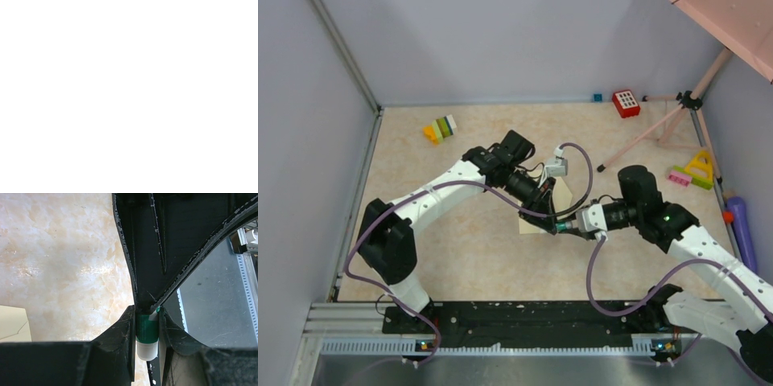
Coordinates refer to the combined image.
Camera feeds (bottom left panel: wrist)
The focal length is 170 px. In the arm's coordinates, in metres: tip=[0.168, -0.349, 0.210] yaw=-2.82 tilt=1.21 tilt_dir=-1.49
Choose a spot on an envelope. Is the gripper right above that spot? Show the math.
Envelope: pixel (6, 315)
Where the gripper would land: (88, 325)
Error right in the picture ~ -0.120 m
Error up in the picture ~ 0.009 m
Picture right, in the arm's axes = (cos(yaw), sin(yaw)) = (cos(-2.82), sin(-2.82)) = (-0.949, -0.316)
Picture up, in the arm's axes = (-sin(yaw), cos(yaw)) = (0.316, -0.949)
Move = error right * picture right + error up * picture up = -0.120 * (-0.949, -0.316) + 0.009 * (0.316, -0.949) = (0.117, 0.029) m
New position = tip + move = (0.168, -0.349) + (0.117, 0.029) = (0.285, -0.320) m
Length of the move = sqrt(0.117**2 + 0.029**2) = 0.121 m
Lined up (within 0.02 m)? 0.121 >= 0.02, so no
